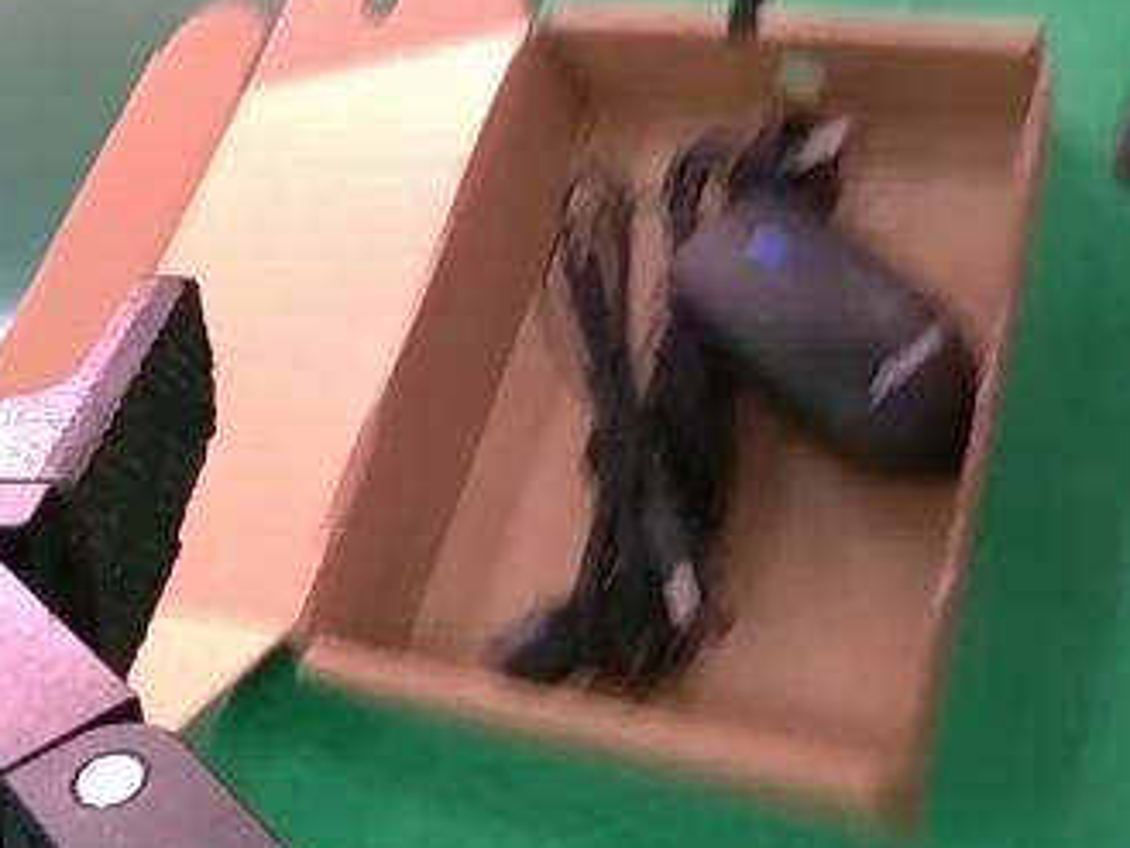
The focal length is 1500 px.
Operator: Going by the picture alone, is the box located at <345, 145> up or down from the mouse? One word.
Robot: Up
Operator: With fingers that open to 3 centimeters, is the mouse narrow enough for the gripper to close around it?
Robot: No
Operator: Moving the box located at <345, 145> horizontally to reach the mouse: right or left?
Robot: Right
